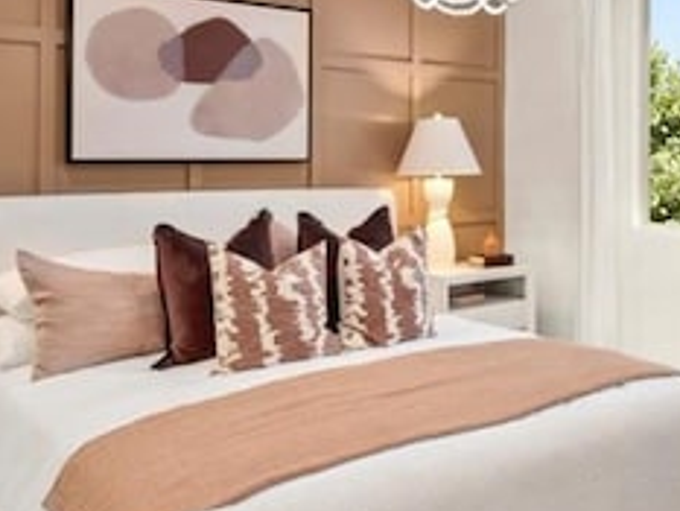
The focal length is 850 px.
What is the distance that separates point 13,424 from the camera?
2.70 metres

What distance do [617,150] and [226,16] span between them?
2.06 meters

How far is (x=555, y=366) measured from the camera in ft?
8.86

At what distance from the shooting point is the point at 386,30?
4.48 m

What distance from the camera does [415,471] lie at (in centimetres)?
202

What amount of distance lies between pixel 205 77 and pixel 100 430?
1.99 m

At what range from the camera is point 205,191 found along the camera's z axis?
3997 millimetres

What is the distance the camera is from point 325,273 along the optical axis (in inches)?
127

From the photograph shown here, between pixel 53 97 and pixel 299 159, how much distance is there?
3.68 feet

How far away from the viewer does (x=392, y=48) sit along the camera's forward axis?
4508mm

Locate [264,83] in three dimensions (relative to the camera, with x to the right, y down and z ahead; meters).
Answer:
(-0.34, -0.83, 4.07)

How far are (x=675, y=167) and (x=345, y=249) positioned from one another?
1914 mm

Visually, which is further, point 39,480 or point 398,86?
point 398,86

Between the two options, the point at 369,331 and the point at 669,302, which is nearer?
the point at 369,331

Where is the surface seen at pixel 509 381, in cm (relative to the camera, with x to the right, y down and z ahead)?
(53, 38, 257)

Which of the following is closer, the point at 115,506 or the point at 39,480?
the point at 115,506

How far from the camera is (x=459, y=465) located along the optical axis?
2060 mm

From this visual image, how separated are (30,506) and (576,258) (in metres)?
3.05

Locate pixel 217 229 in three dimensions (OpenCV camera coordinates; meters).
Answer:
(-0.51, -0.13, 3.90)

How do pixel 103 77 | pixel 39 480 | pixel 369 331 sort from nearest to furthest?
pixel 39 480 < pixel 369 331 < pixel 103 77

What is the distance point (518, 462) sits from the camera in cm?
213

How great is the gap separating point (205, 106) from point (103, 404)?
1.75 m

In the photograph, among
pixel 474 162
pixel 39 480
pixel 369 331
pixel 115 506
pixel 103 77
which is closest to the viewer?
pixel 115 506
